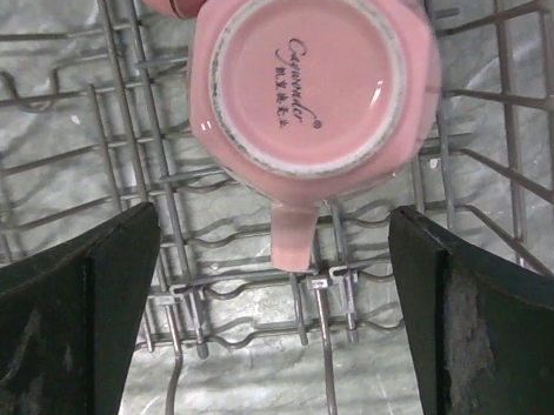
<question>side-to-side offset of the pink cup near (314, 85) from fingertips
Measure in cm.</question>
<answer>right 1 cm</answer>
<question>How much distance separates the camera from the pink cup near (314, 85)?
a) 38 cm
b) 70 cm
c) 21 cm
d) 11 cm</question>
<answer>d) 11 cm</answer>
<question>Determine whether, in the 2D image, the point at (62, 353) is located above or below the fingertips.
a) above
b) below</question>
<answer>b) below</answer>
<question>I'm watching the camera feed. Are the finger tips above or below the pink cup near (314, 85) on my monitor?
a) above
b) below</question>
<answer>b) below</answer>
